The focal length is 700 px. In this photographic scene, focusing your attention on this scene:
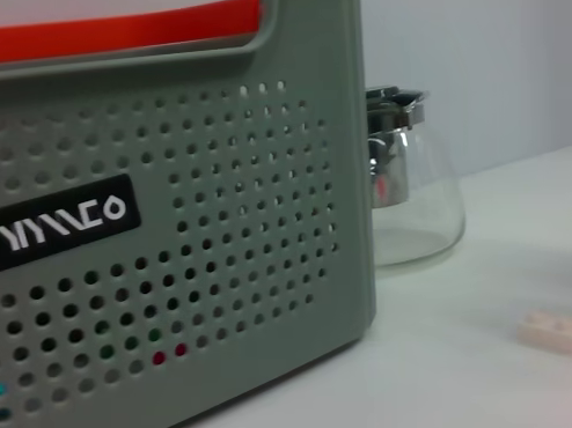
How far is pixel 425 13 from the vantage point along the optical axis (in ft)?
2.366

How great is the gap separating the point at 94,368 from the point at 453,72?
58.1 cm

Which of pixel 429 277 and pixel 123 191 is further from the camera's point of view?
pixel 429 277

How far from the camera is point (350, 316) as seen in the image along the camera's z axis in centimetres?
36.2

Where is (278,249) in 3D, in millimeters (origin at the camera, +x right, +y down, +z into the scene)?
(-3, 16, 325)

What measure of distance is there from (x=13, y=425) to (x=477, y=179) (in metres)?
0.597

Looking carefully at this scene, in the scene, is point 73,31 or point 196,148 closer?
point 196,148

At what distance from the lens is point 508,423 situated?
289 mm

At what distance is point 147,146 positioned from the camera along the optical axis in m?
0.279

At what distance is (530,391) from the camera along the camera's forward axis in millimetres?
312

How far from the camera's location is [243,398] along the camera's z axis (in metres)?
0.333

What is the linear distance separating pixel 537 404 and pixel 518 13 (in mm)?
608

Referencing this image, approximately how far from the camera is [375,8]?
2.240 feet

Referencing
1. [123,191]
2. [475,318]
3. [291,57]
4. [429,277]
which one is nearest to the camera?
[123,191]

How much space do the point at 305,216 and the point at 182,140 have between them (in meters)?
0.075

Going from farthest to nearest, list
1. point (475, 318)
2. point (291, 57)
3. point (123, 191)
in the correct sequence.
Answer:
point (475, 318)
point (291, 57)
point (123, 191)

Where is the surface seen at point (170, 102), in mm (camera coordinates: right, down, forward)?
(-46, -45, 283)

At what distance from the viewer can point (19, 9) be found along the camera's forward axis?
1.634ft

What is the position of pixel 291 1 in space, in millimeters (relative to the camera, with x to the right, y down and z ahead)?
(2, -93, 311)

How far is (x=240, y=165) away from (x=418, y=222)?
226 mm

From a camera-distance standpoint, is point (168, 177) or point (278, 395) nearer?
point (168, 177)

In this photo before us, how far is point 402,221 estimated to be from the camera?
1.638 ft

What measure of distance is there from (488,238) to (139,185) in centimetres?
34.2
